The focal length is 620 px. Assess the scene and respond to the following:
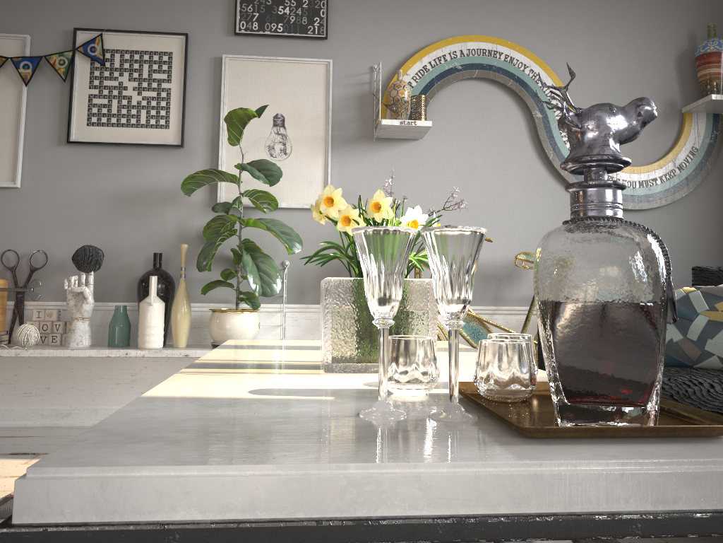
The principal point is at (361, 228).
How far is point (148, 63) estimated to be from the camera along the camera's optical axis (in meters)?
3.25

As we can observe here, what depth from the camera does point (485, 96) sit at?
3.42 m

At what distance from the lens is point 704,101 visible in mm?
3311

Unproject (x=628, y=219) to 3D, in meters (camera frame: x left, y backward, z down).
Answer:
(-1.46, -3.43, -0.05)

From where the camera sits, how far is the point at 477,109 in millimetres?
3414

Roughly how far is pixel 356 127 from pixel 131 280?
4.60 feet

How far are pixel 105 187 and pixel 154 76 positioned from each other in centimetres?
62

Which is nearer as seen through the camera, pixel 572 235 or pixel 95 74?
pixel 572 235

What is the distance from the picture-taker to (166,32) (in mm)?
3264

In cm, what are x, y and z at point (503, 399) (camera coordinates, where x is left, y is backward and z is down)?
(-19, -84, 23)

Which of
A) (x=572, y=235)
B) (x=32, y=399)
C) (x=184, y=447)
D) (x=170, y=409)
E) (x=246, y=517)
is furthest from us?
(x=32, y=399)

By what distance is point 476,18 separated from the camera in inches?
137

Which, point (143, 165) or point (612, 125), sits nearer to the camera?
point (612, 125)

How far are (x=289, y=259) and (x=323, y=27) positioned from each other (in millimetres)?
1255

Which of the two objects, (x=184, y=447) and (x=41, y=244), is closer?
(x=184, y=447)

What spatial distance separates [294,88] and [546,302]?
2790 millimetres

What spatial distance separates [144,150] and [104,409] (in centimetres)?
131

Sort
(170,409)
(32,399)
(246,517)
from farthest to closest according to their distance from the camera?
(32,399)
(170,409)
(246,517)

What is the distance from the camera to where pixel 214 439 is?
0.62 metres

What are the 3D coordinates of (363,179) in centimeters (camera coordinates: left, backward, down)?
(-1, -331, -26)

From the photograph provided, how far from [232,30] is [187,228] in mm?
1078

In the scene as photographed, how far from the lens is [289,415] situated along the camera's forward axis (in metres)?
0.75

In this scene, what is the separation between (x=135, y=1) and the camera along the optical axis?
330 centimetres
